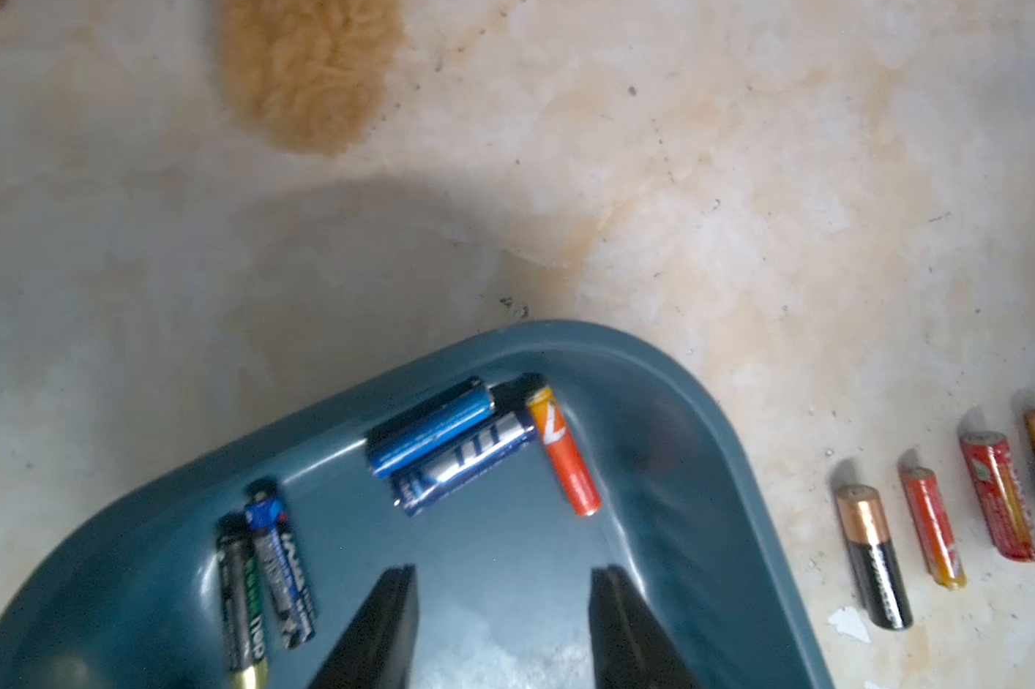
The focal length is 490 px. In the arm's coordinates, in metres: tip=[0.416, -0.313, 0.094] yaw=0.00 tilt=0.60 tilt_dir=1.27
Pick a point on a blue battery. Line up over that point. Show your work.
Blue battery: at (424, 483)
Spot straight below the gripper: (477, 496)
Gap right in the picture ≈ -0.017 m
Gap up in the picture ≈ 0.007 m
Picture right, in the arm's axes = (cos(yaw), sin(yaw)) = (cos(0.00), sin(0.00)) = (1.000, 0.000)
Picture up, in the arm's axes = (-sin(yaw), cos(yaw)) = (0.000, 1.000)
Move = gap right * picture right + gap up * picture up = -0.017 * (1.000, 0.000) + 0.007 * (0.000, 1.000) = (-0.017, 0.007) m
Goal = tip + move = (0.416, -0.313) + (-0.017, 0.007) = (0.399, -0.306) m
Distance to move = sqrt((-0.017)^2 + 0.007^2) = 0.018 m
Lined up to begin with (within 0.02 m)? 0.018 < 0.02, so yes
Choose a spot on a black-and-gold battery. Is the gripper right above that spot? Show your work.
Black-and-gold battery: at (858, 498)
Spot straight below the gripper: (477, 496)
Gap right in the picture ≈ 0.143 m
Gap up in the picture ≈ -0.007 m
Picture right, in the arm's axes = (cos(yaw), sin(yaw)) = (cos(0.00), sin(0.00)) = (1.000, 0.000)
Picture up, in the arm's axes = (-sin(yaw), cos(yaw)) = (0.000, 1.000)
Move = gap right * picture right + gap up * picture up = 0.143 * (1.000, 0.000) + (-0.007) * (0.000, 1.000) = (0.143, -0.007) m
Goal = tip + move = (0.416, -0.313) + (0.143, -0.007) = (0.559, -0.320) m
Distance to move = sqrt(0.143^2 + (-0.007)^2) = 0.143 m
Lined up (within 0.02 m)? 0.143 >= 0.02, so no
